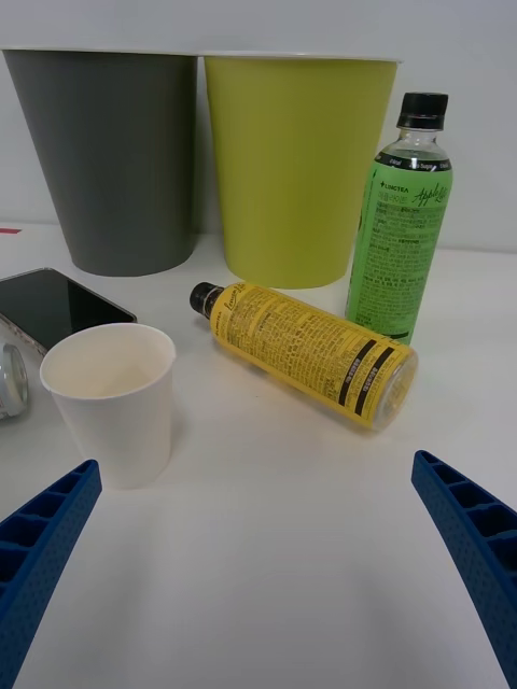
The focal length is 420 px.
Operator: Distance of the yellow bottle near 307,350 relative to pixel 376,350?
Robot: 4.8 centimeters
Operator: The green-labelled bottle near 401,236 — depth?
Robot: 31.5 centimeters
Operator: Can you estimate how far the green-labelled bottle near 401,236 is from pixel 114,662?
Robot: 30.9 centimeters
